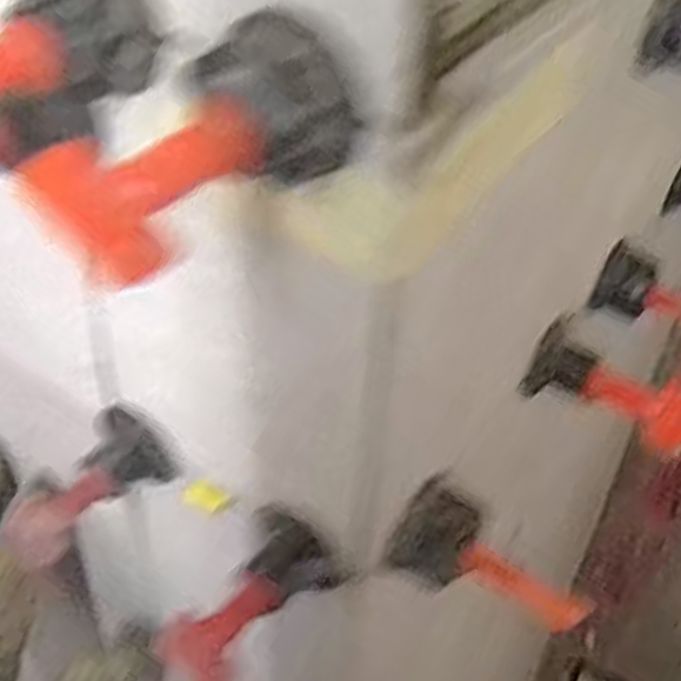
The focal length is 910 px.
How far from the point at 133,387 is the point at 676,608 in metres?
0.818

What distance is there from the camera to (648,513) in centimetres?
86.8

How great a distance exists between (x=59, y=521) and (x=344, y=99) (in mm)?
176

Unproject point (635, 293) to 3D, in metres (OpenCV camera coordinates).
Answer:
(0.118, -0.019, 0.360)

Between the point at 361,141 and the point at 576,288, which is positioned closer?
the point at 361,141

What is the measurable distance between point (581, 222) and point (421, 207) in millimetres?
161

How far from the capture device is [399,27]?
152 millimetres

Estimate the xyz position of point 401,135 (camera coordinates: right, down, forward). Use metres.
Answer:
(0.011, -0.038, 0.167)

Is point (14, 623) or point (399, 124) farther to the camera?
point (14, 623)

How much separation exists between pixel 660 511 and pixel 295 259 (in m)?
0.752

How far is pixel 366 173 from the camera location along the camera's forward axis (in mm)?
175

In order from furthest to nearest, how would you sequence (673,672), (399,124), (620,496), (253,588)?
(673,672), (620,496), (253,588), (399,124)

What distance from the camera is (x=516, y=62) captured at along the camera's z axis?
0.193 m

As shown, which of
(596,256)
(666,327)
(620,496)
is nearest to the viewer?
(596,256)

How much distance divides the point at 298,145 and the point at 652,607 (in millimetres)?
933

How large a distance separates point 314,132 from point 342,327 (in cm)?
5.2

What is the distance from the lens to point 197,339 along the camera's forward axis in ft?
0.804

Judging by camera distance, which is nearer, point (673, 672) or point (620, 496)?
point (620, 496)

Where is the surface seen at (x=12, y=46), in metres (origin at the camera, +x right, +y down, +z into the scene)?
(-0.063, -0.056, 0.175)

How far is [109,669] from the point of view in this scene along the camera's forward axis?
36.6cm

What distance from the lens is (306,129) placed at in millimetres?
165

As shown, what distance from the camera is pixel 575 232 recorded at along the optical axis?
0.327 meters

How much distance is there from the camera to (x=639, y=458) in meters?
0.828
